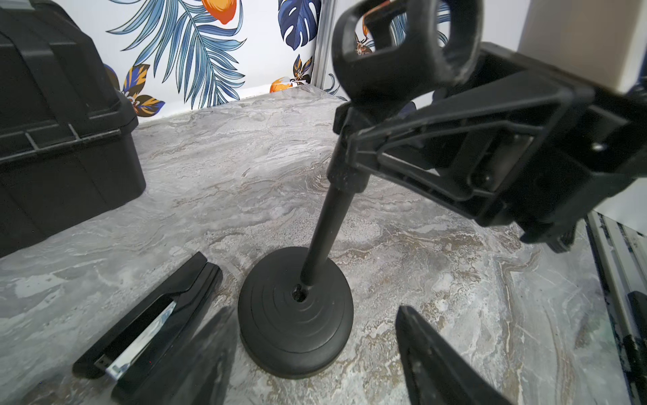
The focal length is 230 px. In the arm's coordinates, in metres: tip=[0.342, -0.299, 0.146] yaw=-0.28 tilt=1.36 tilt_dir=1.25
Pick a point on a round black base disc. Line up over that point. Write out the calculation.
Round black base disc: pixel (295, 321)
Going straight down, the gripper lands at: (289, 398)
Offset right in the image ≈ -0.001 m
Offset up in the image ≈ 0.048 m
Image right, in the arm's axes = (cos(yaw), sin(yaw)) = (cos(-0.28), sin(-0.28)) = (0.961, -0.276)
Image up, in the arm's axes = (-sin(yaw), cos(yaw)) = (0.276, 0.961)
Move = offset right × image right + offset up × image up = -0.001 × (0.961, -0.276) + 0.048 × (0.276, 0.961) = (0.012, 0.046) m
Target = tip + move = (0.342, -0.299) + (0.012, 0.046) = (0.354, -0.253) m
Distance to move = √(0.012² + 0.046²) = 0.048 m
Lined up before the move (within 0.02 m)? 0.048 ≥ 0.02, so no
